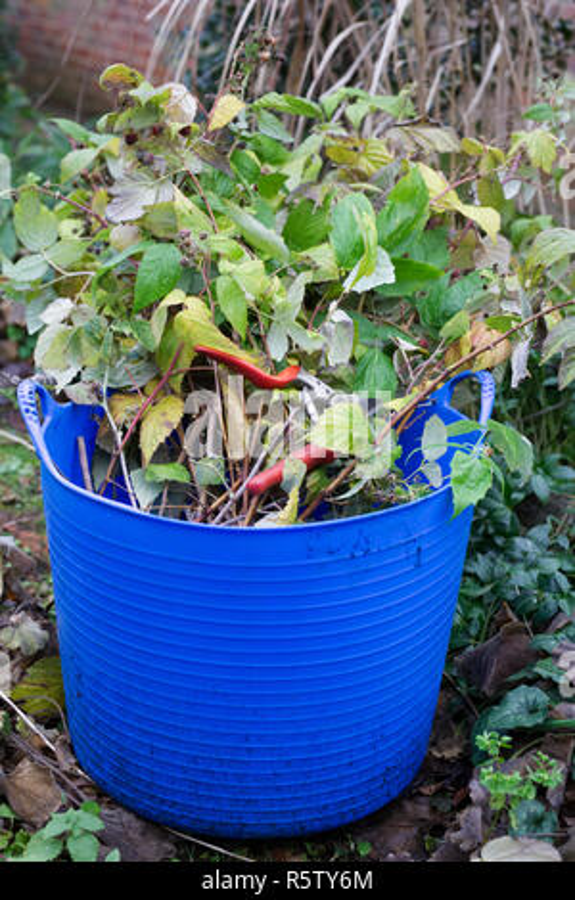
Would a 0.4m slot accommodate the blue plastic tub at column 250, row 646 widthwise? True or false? False
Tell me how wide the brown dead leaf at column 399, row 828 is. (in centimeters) 5.8
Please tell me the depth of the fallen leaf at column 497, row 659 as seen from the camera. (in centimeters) 144.5
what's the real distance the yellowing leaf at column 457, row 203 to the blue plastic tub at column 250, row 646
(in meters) 0.547
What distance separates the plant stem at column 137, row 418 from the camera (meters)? 1.314
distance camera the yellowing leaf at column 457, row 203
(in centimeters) 144.2
